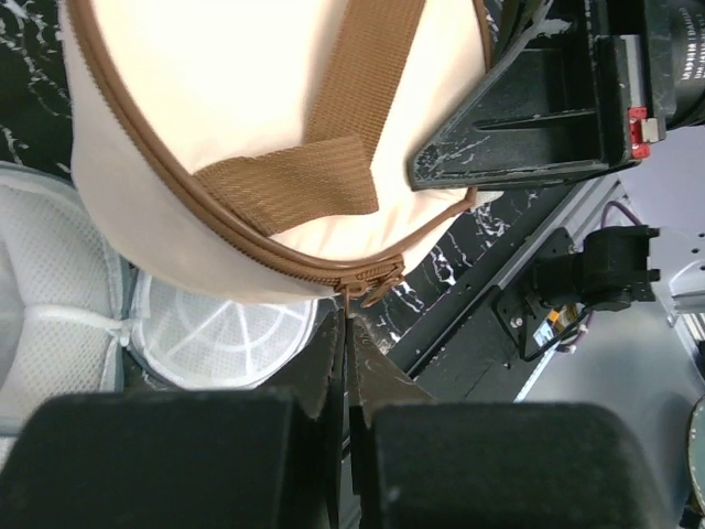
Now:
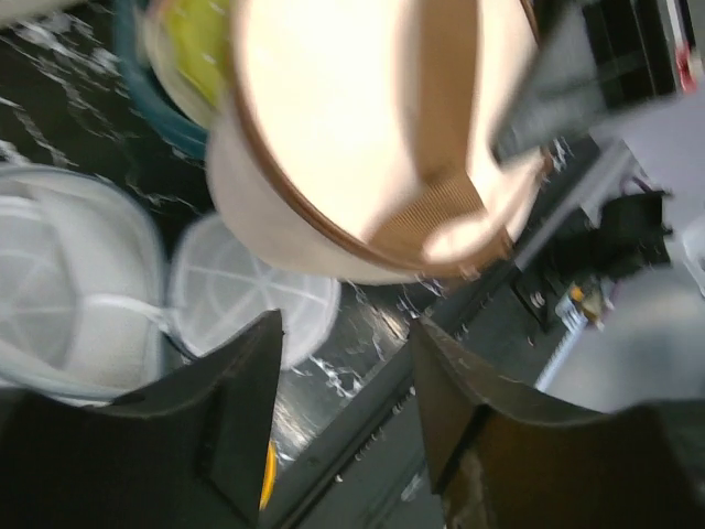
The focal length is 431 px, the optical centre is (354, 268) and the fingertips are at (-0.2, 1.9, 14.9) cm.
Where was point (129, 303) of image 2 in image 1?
[85, 315]
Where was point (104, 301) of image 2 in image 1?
[55, 313]
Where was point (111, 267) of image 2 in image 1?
[67, 274]
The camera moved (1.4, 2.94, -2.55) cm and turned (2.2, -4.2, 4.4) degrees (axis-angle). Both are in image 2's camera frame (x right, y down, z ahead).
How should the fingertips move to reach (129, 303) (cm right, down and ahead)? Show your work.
Same point in image 1: (85, 315)
Lens distortion: small
Corrected for the turn = (85, 315) rotated by (-2.2, 4.2, -4.4) degrees = (130, 348)
Disparity in y = 348 - 303 = 45 px
Pixels from centre = 348 - 268 = 80 px
Depth = (focal length * move down - pixels from centre * move ahead) / disparity = (431 * 2.94 - 80 * (-2.55)) / 45 = (1267.14 - (-204)) / 45 = 1471.14 / 45 = 32.7 cm
Right of the camera = (x - centre x) * depth / focal length = (129 - 354) * 32.7 / 431 = -17.1 cm
Down from the camera = (y - centre y) * depth / focal length = (303 - 268) * 32.7 / 431 = 2.7 cm
From the fingertips = (right, down, depth) - fingertips = (-17.1, 2.7, 32.7) - (-0.2, 1.9, 14.9) = (-16.9, 0.8, 17.8) cm
Between the fingers? no
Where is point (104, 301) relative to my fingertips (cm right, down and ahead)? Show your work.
Same point in image 1: (55, 313)
Lens distortion: small
Corrected for the turn = (55, 313) rotated by (-2.2, 4.2, -4.4) degrees = (103, 348)
Disparity in y = 348 - 301 = 47 px
Pixels from centre = 348 - 268 = 80 px
Depth = (focal length * move down - pixels from centre * move ahead) / disparity = (431 * 2.94 - 80 * (-2.55)) / 47 = (1267.14 - (-204)) / 47 = 1471.14 / 47 = 31.3 cm
Right of the camera: about -18.4 cm
Down from the camera: about 2.4 cm
From the fingertips = (right, down, depth) - fingertips = (-18.4, 2.4, 31.3) - (-0.2, 1.9, 14.9) = (-18.2, 0.5, 16.4) cm
Between the fingers? no
